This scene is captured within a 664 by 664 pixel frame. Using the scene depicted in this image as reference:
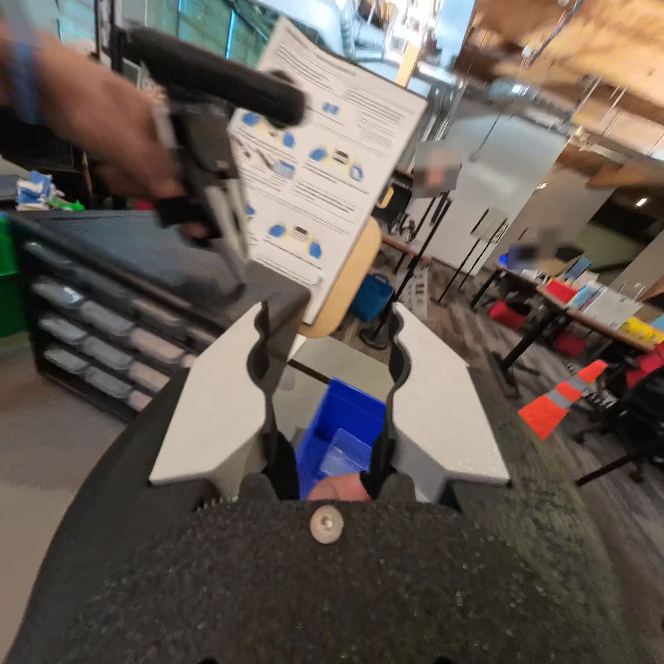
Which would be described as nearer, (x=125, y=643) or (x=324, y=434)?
(x=125, y=643)

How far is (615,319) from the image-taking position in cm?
206.6

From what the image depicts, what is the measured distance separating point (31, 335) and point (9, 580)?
0.772 feet

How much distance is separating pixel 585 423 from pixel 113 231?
3376 millimetres

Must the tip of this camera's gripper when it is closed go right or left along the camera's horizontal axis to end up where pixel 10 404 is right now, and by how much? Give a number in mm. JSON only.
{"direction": "left", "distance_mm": 370}

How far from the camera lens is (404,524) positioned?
0.049 metres

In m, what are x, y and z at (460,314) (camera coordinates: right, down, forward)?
(1.704, -0.226, 3.684)

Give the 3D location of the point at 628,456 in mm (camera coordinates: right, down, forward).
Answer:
(1415, 593, 1328)

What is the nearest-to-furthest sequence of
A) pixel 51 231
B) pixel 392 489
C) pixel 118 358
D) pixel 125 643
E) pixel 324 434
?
pixel 125 643, pixel 392 489, pixel 51 231, pixel 118 358, pixel 324 434

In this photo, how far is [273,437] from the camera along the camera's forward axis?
7.7 centimetres

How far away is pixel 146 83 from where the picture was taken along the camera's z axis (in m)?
1.288

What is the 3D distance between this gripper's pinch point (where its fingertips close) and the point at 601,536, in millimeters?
2133

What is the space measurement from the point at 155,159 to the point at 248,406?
24.0cm

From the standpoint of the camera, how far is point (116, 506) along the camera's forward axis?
2.19 inches

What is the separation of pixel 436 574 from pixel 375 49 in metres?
6.282

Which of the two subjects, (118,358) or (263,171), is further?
(263,171)

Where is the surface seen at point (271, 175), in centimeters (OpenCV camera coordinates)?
(-10.4, -27.0, 48.1)

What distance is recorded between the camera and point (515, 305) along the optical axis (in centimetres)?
403.6

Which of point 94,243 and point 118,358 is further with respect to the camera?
point 118,358

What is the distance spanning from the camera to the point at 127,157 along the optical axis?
21.5cm

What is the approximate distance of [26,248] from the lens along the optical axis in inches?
10.53

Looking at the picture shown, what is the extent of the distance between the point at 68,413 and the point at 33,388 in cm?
5.9

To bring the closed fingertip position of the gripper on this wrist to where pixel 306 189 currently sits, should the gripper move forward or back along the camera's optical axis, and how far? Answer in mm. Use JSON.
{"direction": "forward", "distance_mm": 326}

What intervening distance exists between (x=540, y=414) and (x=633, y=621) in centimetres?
80.9

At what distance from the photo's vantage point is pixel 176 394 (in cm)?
8.1

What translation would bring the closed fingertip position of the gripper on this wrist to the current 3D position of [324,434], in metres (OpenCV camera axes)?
(-0.011, 0.181, 0.299)

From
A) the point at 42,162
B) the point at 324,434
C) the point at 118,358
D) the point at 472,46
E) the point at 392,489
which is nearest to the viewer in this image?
the point at 392,489
